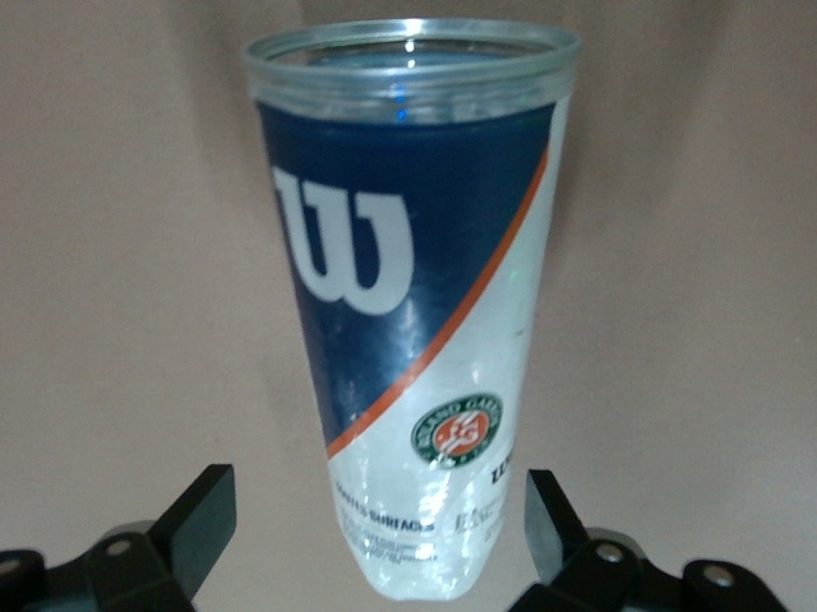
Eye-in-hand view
how far should the hand go to the side and up or down to be in front of the can at [409, 293]
(in metres) Answer in JSON. Positive means right and down.
Answer:
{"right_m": 0.010, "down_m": -0.071}
